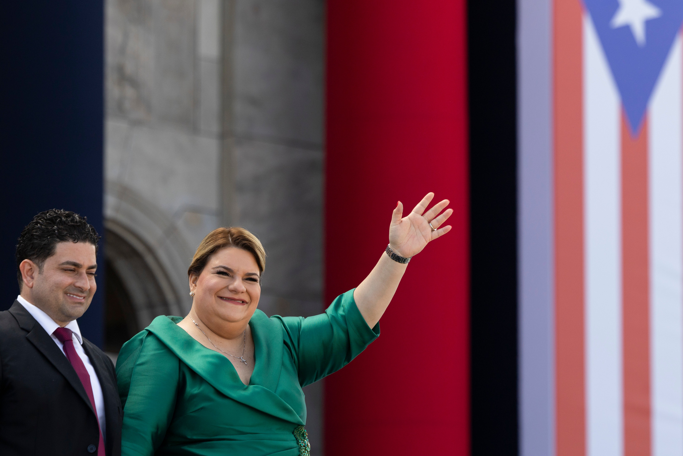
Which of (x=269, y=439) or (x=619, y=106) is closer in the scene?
(x=269, y=439)

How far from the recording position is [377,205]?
43.9 ft

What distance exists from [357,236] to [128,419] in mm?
7702

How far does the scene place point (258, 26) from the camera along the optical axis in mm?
15507

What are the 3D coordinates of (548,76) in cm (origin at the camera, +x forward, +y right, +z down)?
(1354, 137, -100)

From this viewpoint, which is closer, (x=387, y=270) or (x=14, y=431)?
(x=14, y=431)

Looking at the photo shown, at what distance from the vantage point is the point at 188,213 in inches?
582

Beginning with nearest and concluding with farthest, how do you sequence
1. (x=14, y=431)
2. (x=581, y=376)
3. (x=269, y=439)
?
(x=14, y=431), (x=269, y=439), (x=581, y=376)

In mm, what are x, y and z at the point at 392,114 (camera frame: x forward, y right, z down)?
(13458, 338, -745)

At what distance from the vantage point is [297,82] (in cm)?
1576

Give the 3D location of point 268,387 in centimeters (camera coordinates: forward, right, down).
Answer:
(612, -22, 48)

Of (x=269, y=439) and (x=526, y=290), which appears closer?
(x=269, y=439)

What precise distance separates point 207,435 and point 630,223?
7.37m

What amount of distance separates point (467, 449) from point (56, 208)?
564 centimetres

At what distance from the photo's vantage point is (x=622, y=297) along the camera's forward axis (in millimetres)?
12816

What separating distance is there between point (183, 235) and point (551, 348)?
9.94 ft

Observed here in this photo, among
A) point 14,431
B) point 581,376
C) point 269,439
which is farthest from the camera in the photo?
point 581,376

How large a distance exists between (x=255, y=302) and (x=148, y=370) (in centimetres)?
43

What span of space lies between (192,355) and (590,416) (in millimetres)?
6991

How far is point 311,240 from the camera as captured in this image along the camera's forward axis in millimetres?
15610

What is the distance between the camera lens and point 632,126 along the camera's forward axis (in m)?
13.1

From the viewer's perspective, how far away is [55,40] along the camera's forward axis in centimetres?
891

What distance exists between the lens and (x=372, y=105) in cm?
1356
